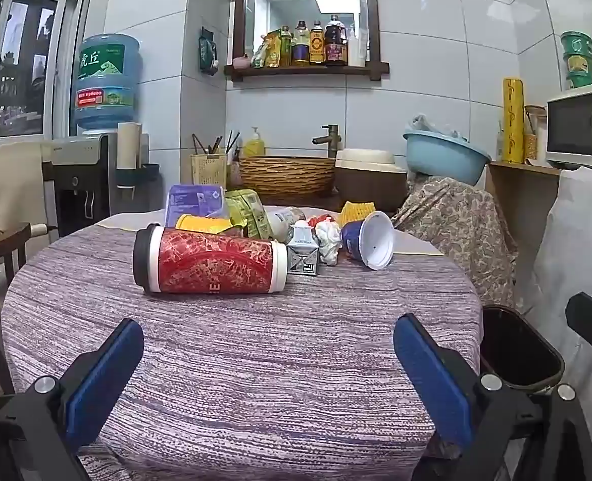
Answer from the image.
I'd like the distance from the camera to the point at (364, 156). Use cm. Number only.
91.0
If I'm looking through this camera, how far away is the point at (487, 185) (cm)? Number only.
125.3
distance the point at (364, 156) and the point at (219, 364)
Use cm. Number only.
80.0
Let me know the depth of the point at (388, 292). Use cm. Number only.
41.2
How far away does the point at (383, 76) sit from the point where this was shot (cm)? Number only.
124.1
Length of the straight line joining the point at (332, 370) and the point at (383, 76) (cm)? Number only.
136.0
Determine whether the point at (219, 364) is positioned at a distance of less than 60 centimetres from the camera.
yes
